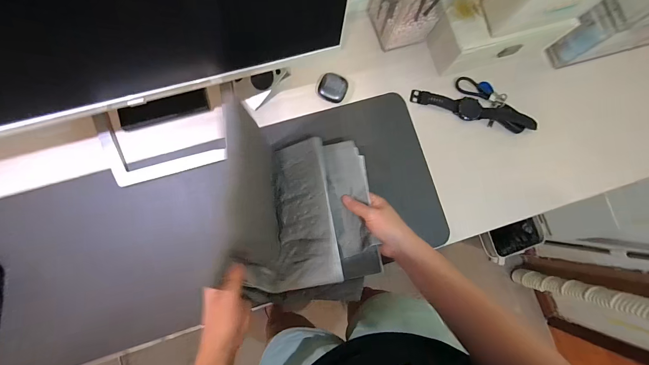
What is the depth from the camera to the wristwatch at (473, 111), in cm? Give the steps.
Opposite edges: (410, 93), (537, 125)
Actual span parallel to the image plane ≈ 24.9 cm
Apparent span = √((537 - 410)² + (125 - 93)²) = 131 px
Focal length ≈ 290 px
Depth = focal length · actual span / apparent span = 290 · 24.9 / 131 = 55.1 cm
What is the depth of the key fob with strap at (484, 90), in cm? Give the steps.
Opposite edges: (455, 81), (505, 103)
Actual span parallel to the image plane ≈ 10.6 cm
Apparent span = √((505 - 455)² + (103 - 81)²) = 55 px
Depth = focal length · actual span / apparent span = 290 · 10.6 / 55 = 55.9 cm
